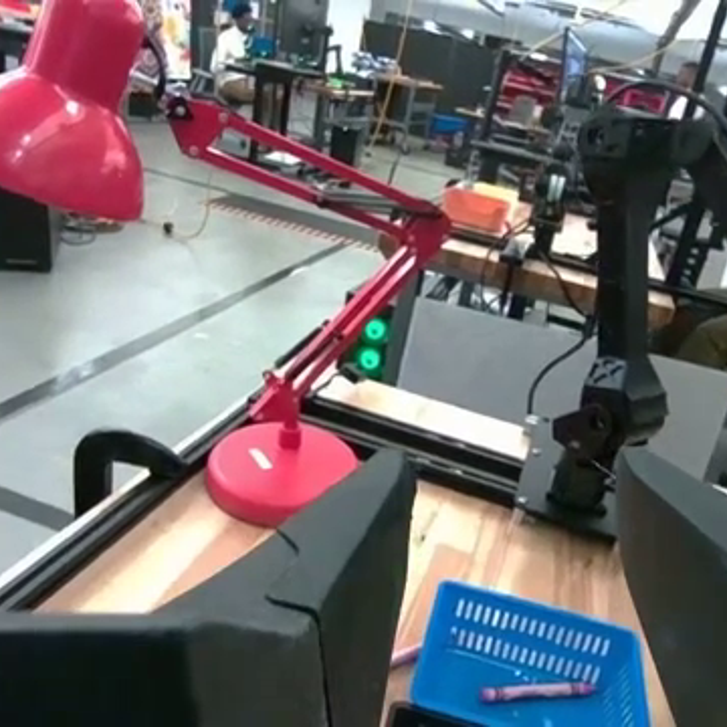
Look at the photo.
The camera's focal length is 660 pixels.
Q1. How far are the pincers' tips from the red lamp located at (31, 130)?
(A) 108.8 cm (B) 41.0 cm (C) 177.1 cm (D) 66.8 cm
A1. B

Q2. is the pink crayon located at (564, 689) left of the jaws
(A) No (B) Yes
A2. A

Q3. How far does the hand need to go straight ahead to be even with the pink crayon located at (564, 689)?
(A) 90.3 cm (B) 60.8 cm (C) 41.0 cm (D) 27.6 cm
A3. D

